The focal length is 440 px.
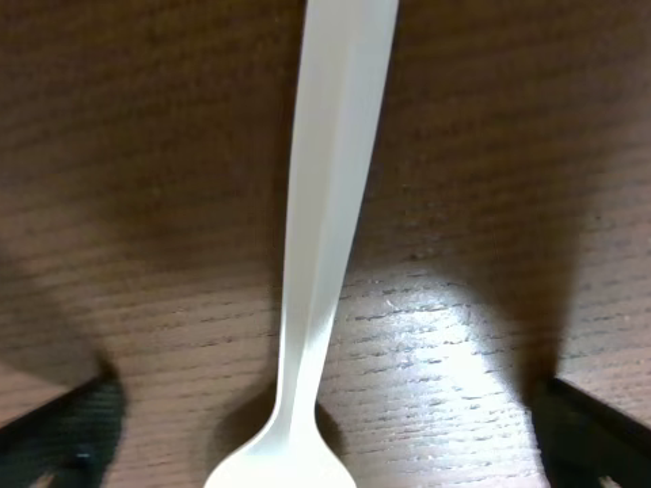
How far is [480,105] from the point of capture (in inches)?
2.50

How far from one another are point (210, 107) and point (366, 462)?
9.1 centimetres

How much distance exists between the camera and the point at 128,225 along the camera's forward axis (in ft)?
0.243

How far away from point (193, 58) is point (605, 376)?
10.0cm

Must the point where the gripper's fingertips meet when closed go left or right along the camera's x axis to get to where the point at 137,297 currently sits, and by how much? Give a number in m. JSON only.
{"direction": "left", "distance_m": 0.034}

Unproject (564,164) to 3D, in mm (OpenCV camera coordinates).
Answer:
(37, -12, 68)

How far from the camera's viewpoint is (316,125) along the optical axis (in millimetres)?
65

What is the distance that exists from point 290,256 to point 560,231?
0.151ft

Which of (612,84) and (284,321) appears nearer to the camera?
(612,84)

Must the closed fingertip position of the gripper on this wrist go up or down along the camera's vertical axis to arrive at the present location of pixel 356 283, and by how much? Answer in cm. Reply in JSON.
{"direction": "up", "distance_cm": 2.7}

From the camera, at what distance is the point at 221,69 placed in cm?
6.1

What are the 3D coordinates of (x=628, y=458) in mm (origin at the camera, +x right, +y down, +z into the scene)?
(45, 32, 65)

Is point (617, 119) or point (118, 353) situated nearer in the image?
point (617, 119)

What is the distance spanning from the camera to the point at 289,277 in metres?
0.079

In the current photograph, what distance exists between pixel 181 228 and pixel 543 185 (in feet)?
0.195

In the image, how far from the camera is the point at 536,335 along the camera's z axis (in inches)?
3.41

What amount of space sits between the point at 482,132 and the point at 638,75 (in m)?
0.022

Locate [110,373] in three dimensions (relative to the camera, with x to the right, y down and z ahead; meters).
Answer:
(-0.046, 0.028, 0.093)

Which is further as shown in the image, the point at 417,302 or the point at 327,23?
the point at 417,302

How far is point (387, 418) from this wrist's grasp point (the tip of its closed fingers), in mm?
17

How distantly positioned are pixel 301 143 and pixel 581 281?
56 millimetres

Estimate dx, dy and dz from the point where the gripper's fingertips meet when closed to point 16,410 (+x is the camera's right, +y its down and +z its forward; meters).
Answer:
(-0.069, 0.004, 0.004)

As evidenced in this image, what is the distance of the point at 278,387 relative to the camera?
0.294 ft

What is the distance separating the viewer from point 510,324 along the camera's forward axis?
0.279 feet

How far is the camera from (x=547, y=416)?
0.087m
